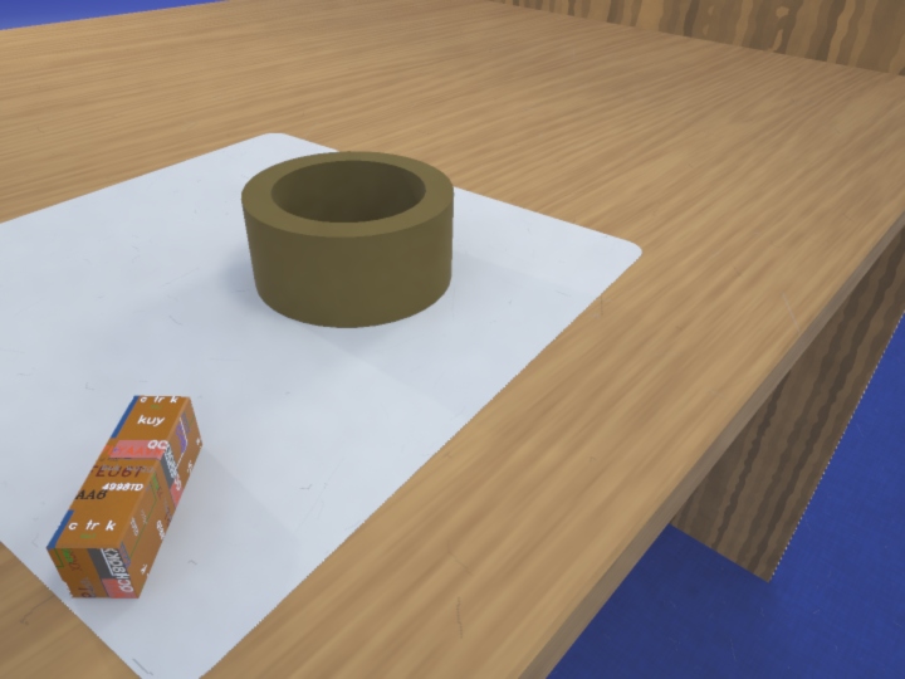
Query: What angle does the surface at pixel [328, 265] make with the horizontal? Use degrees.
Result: 90 degrees
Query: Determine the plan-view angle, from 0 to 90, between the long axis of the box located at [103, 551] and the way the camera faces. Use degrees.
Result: 1 degree
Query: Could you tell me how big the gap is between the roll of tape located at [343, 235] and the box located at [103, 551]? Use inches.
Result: 3.4 inches
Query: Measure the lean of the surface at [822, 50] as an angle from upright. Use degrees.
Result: 0 degrees
